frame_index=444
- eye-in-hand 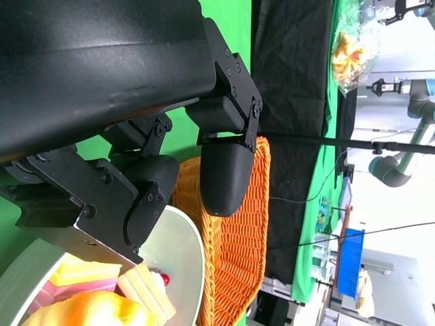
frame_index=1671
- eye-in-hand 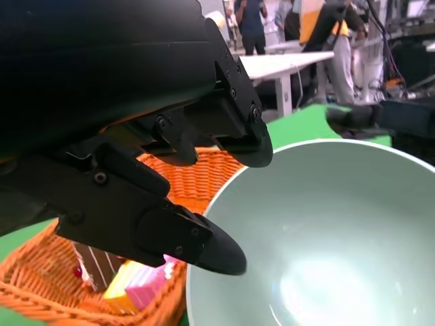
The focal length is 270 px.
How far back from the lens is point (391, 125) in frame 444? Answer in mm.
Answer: about 1512 millimeters
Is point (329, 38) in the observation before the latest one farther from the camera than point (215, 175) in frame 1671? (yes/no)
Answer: yes
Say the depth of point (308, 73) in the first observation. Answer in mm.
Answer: about 819 millimeters
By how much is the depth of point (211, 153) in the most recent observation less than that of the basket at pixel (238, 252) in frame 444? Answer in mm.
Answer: 67 millimeters
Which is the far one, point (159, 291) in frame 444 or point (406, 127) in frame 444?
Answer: point (406, 127) in frame 444
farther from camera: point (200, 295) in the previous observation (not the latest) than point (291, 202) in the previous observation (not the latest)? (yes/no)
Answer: no
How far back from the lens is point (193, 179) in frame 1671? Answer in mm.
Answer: about 461 millimeters
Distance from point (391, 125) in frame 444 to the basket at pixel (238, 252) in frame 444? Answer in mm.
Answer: about 1431 millimeters
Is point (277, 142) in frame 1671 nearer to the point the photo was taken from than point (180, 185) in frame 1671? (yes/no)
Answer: no
